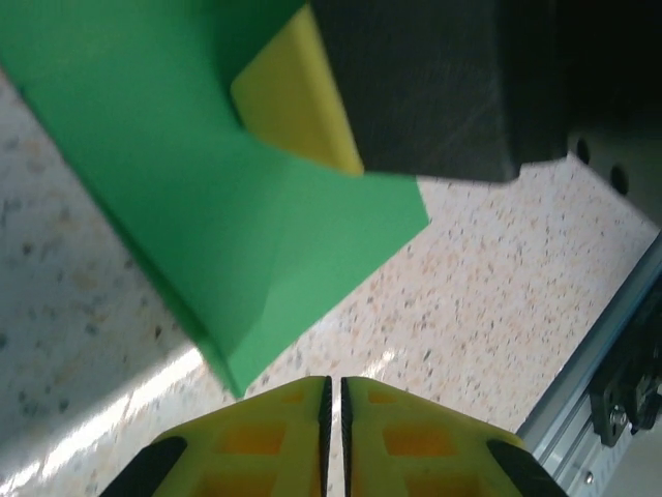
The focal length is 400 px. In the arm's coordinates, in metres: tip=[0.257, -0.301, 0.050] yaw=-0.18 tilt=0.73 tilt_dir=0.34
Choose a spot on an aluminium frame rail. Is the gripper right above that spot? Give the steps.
Aluminium frame rail: pixel (600, 352)
Spot straight below the gripper: (258, 345)
Offset right in the picture ~ 0.276 m
Offset up in the picture ~ -0.070 m
Picture right, in the arm's axes = (cos(yaw), sin(yaw)) = (cos(-0.18), sin(-0.18)) = (0.984, -0.179)
Picture up, in the arm's axes = (-sin(yaw), cos(yaw)) = (0.179, 0.984)
Move = offset right * picture right + offset up * picture up = 0.276 * (0.984, -0.179) + (-0.070) * (0.179, 0.984) = (0.259, -0.118) m
New position = tip + move = (0.257, -0.301) + (0.259, -0.118) = (0.516, -0.419) m
Length of the move = sqrt(0.259**2 + (-0.118)**2) = 0.285 m
Lined up (within 0.02 m)? 0.285 >= 0.02, so no
